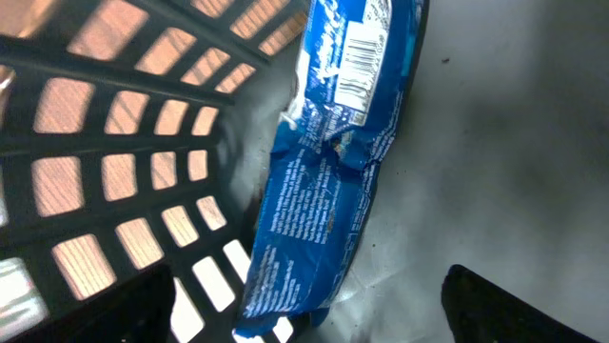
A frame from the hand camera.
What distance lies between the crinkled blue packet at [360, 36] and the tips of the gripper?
about 0.098 m
